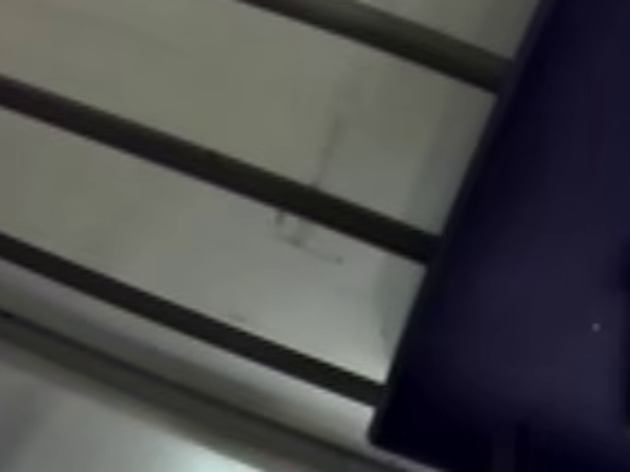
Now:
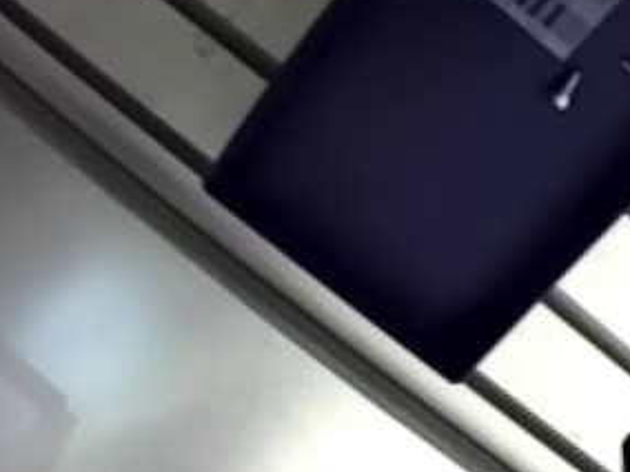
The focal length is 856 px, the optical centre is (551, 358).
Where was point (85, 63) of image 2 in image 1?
[133, 290]
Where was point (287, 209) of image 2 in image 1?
[488, 418]
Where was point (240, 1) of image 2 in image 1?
[324, 157]
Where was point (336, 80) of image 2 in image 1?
[509, 237]
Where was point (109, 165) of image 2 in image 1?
[218, 413]
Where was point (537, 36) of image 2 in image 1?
out of view
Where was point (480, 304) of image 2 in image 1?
out of view
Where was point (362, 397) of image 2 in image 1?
out of view
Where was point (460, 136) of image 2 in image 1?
out of view
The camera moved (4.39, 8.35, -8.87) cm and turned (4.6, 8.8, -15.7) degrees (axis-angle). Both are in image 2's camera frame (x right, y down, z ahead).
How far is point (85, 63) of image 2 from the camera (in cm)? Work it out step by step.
Match in image 1: (133, 290)
Lens distortion: too large to triangulate
Depth by eye ≈ 30.2 cm
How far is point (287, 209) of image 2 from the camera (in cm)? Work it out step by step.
Match in image 1: (488, 418)
Lens distortion: too large to triangulate
Depth by eye ≈ 31.9 cm
